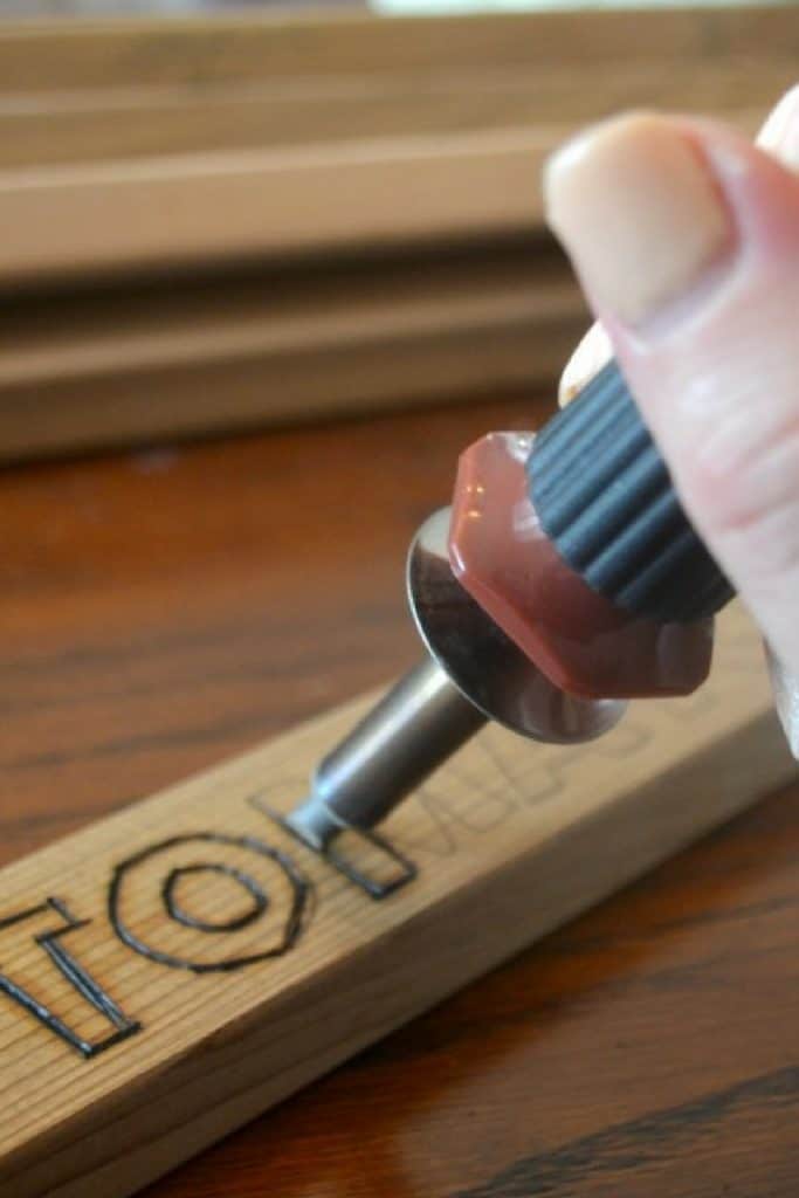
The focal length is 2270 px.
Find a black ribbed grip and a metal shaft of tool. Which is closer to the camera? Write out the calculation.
Black ribbed grip: pixel (620, 508), depth ≈ 19.5 cm
Metal shaft of tool: pixel (387, 754), depth ≈ 23.8 cm
Depths: 19.5 < 23.8
Answer: black ribbed grip
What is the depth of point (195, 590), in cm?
30.7
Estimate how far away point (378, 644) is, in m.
0.30
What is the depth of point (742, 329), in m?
0.17
